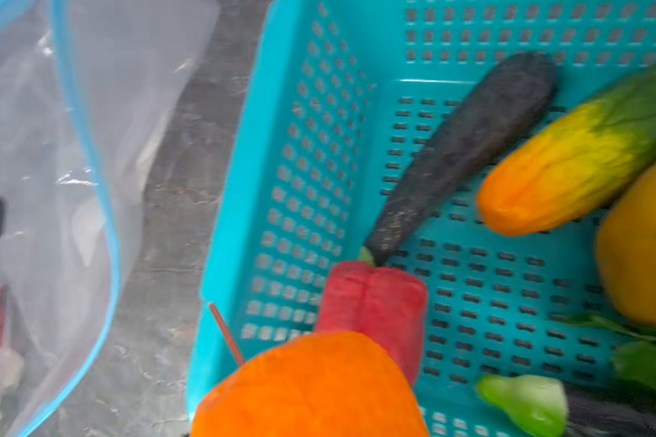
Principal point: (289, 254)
> Along the camera axes (x right, y down, z forward), how far is the eggplant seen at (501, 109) from the camera in each direction? Give signed values in cm.
11.1, -7.2, 20.8
